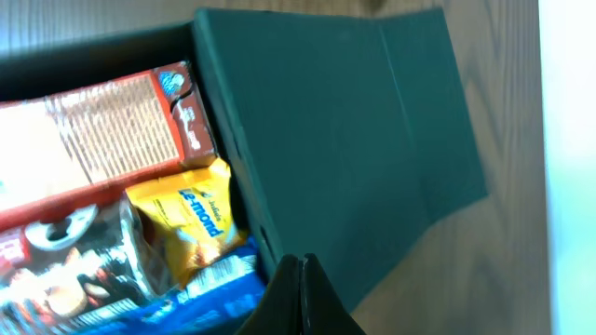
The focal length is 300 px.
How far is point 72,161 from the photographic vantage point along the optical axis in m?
0.16

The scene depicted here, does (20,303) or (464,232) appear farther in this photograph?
(464,232)

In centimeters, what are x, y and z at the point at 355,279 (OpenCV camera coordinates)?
(4.1, 7.9, 20.9)

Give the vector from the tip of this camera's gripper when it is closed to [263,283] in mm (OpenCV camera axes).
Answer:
(-22, 44, 109)

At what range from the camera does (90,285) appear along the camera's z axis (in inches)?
6.18

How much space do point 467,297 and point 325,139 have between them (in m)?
0.25

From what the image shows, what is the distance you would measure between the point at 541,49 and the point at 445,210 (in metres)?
0.22

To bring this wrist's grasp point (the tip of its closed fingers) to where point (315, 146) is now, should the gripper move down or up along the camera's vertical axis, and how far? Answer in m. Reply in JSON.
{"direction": "up", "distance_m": 0.048}

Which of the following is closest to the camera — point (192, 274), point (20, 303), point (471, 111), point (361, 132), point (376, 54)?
point (20, 303)

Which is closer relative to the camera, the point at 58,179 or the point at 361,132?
the point at 58,179

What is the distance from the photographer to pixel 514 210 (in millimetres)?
334

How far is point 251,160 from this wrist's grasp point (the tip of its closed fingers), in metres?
0.08

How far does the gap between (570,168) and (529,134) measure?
2.04 inches

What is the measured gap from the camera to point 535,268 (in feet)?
1.14

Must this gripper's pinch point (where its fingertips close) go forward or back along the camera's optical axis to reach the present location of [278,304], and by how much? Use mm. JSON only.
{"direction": "back", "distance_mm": 30}

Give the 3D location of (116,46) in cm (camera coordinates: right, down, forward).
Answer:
(-8.8, -5.9, 14.8)

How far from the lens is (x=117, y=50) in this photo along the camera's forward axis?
0.15 metres

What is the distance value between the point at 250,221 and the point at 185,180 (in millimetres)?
49

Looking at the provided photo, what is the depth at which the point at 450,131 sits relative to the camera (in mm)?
304

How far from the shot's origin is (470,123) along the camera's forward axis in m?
0.31

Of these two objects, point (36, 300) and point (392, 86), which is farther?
point (392, 86)

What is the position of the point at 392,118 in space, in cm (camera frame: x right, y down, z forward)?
(8.8, -4.3, 27.2)

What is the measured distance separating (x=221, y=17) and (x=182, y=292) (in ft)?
0.54

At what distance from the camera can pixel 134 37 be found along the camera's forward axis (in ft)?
0.48

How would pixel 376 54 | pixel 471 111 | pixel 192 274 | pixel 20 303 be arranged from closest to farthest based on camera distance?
pixel 20 303
pixel 192 274
pixel 376 54
pixel 471 111

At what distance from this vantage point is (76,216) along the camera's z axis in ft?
0.54

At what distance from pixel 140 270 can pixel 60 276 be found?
3.7cm
